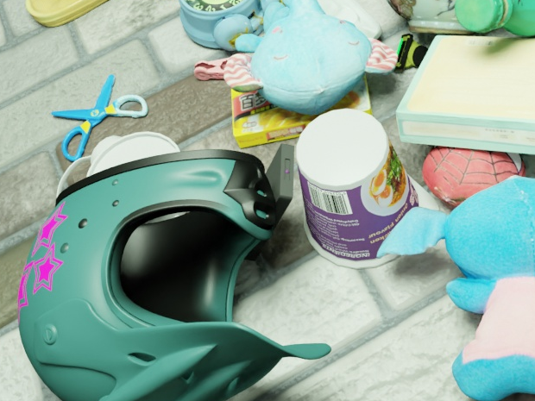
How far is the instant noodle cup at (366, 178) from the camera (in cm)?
73.9
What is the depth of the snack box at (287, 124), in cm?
87.3
